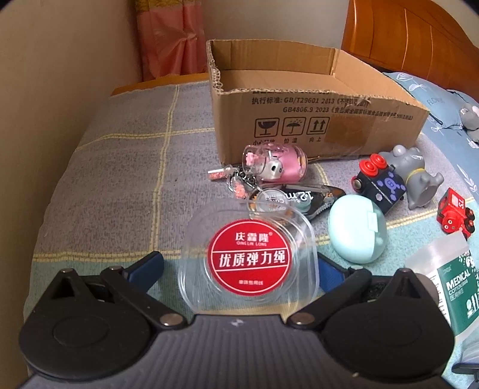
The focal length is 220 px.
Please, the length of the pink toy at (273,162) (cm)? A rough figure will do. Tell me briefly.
Best guess, 6 cm.
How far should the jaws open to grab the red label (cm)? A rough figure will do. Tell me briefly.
5 cm or so.
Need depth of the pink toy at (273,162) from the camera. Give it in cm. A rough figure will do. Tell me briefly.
Close to 18 cm.
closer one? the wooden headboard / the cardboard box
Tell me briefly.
Should be the cardboard box.
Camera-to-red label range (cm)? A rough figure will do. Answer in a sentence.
I'd say 12 cm.
